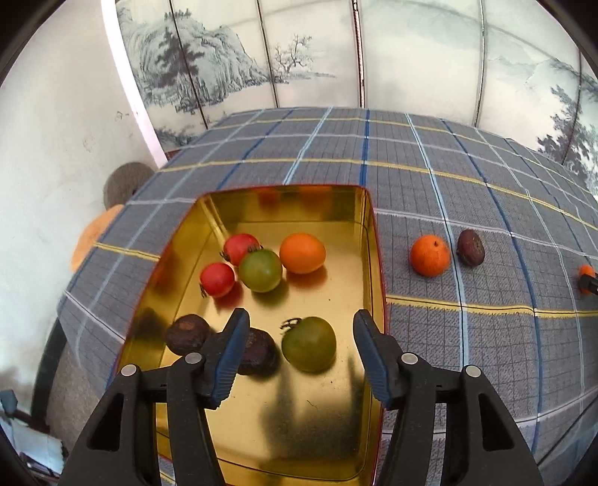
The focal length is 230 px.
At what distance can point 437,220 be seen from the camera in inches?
8.99

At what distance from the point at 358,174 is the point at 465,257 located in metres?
0.183

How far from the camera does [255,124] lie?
50.5 centimetres

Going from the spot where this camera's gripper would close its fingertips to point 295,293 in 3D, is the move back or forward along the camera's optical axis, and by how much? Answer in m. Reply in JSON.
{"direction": "forward", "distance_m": 0.064}

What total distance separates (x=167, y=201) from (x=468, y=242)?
41.7 cm

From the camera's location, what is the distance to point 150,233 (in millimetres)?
281

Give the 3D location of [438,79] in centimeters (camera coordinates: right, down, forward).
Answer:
(52.4, -65.6, 55.8)

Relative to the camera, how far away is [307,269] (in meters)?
0.191

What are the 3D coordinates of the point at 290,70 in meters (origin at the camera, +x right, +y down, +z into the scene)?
(-0.042, -0.844, 0.820)

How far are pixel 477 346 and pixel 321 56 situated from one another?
1.046 metres

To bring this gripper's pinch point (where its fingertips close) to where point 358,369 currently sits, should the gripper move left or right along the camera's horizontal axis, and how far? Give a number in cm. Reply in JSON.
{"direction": "right", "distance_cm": 4.2}

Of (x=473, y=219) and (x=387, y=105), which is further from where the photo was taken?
(x=387, y=105)

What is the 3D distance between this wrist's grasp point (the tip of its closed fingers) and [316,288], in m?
0.066

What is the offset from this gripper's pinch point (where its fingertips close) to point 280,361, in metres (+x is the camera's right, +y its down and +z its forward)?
(-0.015, 0.047, 0.028)

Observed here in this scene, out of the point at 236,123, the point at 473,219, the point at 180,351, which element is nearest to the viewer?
the point at 180,351

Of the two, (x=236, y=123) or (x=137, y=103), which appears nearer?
(x=236, y=123)

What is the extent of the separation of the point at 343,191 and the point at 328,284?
0.283ft

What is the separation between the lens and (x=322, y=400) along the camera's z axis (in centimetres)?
13.6

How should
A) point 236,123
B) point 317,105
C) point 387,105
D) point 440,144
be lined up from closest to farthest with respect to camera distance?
point 440,144
point 236,123
point 387,105
point 317,105

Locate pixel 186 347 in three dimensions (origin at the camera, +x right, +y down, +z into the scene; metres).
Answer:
(-0.084, 0.070, 0.145)

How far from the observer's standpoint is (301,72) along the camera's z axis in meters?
0.799

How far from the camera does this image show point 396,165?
1.008 feet

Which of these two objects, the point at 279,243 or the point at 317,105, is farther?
the point at 317,105

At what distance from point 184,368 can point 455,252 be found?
243 mm

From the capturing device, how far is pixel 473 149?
0.341m

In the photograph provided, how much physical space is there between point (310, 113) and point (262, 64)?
2.297ft

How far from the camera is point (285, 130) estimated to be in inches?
17.40
